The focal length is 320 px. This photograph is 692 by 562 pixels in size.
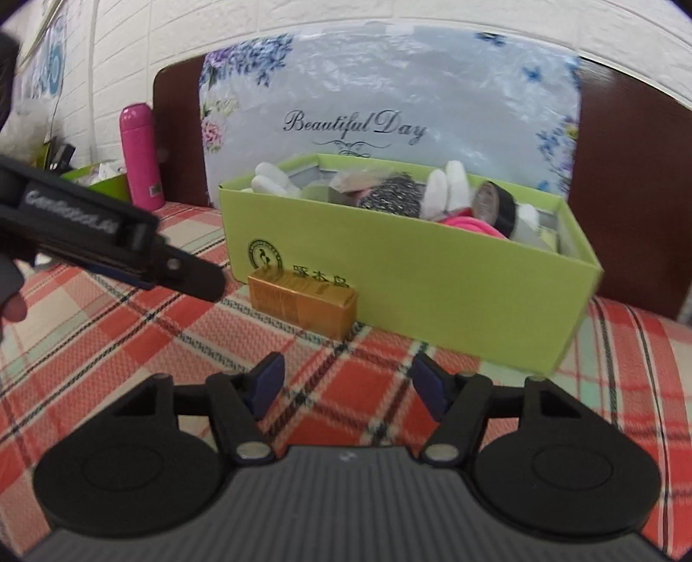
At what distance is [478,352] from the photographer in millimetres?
201

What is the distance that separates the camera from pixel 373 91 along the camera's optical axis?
0.296m

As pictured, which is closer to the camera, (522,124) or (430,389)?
(430,389)

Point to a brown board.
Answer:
(627, 182)

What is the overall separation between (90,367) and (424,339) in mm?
250

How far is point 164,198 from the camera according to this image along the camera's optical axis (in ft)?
1.746

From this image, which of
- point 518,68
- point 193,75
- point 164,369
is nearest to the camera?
point 164,369

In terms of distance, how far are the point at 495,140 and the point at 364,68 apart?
15.6 cm

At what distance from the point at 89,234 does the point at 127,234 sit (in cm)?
1.4

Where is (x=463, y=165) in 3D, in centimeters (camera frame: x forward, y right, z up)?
(29.4, 11.7, 11.5)

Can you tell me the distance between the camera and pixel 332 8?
0.283m

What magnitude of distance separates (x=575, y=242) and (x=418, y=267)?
12.0 cm

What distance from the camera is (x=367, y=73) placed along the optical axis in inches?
11.39

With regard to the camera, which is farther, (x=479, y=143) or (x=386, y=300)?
(x=479, y=143)

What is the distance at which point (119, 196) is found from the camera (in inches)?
18.40

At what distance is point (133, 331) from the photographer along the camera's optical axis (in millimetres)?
216

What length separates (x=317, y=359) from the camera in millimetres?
204

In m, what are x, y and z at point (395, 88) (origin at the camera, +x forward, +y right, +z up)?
(0.286, 0.050, 0.196)

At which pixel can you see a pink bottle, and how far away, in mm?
[141, 156], 433 mm
